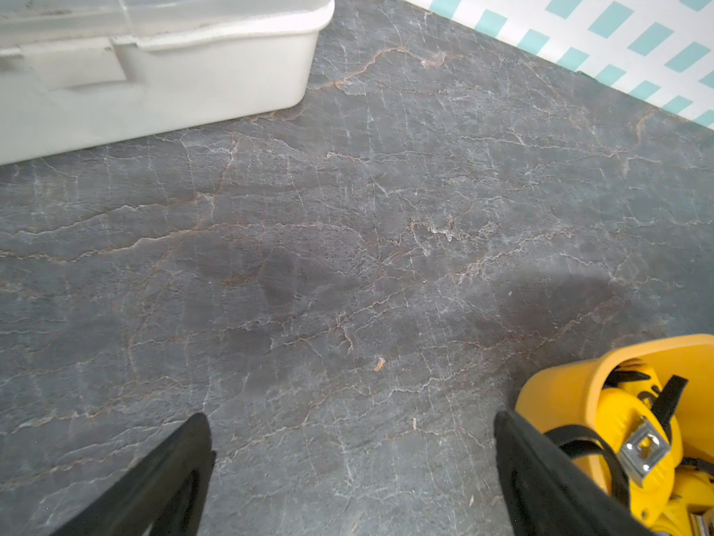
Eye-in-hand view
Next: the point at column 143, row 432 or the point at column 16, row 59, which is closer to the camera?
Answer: the point at column 16, row 59
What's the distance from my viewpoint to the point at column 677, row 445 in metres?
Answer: about 0.194 m
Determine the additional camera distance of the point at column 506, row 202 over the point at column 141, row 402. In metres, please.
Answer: about 0.112 m
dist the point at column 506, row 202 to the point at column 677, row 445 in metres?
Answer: about 0.184 m
